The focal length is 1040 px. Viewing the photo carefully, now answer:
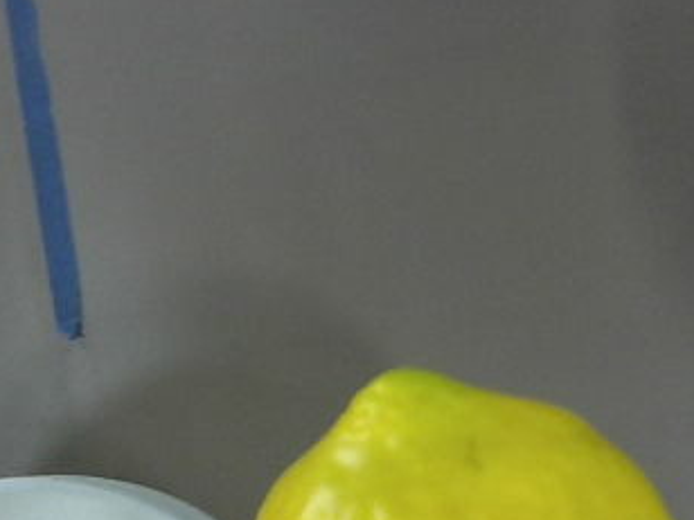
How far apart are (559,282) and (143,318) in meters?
0.13

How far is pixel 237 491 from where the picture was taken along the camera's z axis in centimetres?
32.9

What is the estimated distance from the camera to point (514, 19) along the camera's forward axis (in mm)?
311

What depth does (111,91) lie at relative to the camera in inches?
12.96

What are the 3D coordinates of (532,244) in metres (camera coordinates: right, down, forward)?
(0.056, -0.005, 0.313)

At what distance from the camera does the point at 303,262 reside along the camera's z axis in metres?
0.32

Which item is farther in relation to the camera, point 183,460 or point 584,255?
point 183,460

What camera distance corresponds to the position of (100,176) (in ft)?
1.08

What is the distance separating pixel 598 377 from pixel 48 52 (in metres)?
0.20

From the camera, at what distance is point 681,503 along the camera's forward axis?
30.9 cm

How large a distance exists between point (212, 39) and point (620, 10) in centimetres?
12.1

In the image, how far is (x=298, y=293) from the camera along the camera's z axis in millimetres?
323

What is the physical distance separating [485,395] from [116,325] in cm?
21.5

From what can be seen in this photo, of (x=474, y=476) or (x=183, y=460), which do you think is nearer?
(x=474, y=476)

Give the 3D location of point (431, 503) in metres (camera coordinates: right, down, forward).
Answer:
(0.010, 0.029, 0.121)

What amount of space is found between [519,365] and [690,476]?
0.204 ft

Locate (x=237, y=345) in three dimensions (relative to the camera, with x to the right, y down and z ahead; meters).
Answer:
(-0.034, 0.027, 0.326)

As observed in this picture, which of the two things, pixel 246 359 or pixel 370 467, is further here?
pixel 246 359

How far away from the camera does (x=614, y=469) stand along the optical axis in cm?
13.1

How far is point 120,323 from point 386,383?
0.21 meters

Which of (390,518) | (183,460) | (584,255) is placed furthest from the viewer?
(183,460)

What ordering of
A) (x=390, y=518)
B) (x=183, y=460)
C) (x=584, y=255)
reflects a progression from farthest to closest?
(x=183, y=460), (x=584, y=255), (x=390, y=518)

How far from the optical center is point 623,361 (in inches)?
12.20
